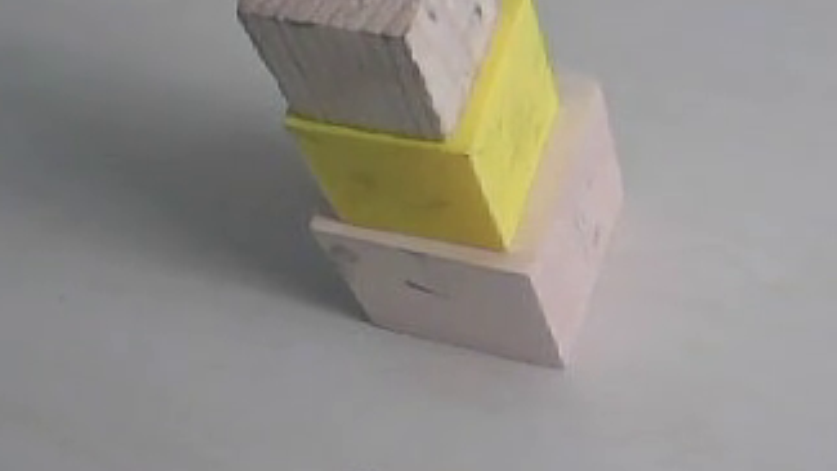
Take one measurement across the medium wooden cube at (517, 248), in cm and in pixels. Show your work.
True size ≈ 10.6 cm
Edges: (380, 326), (622, 189)
Size in the image = √((622 - 380)² + (326 - 189)²) = 278 px
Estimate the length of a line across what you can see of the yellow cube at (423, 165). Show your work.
True size ≈ 8.2 cm
Edges: (337, 216), (554, 88)
Size in the image = √((554 - 337)² + (216 - 88)²) = 252 px
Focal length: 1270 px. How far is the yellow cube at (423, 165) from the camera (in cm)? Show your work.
Depth = focal length × true size / size in the image = 1270 × 8.2 / 252 = 41.3 cm
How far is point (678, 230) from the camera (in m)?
0.491
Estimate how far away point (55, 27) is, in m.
0.611
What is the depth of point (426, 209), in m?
0.396
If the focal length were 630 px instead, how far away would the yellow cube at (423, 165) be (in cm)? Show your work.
Depth = focal length × true size / size in the image = 630 × 8.2 / 252 = 20.5 cm
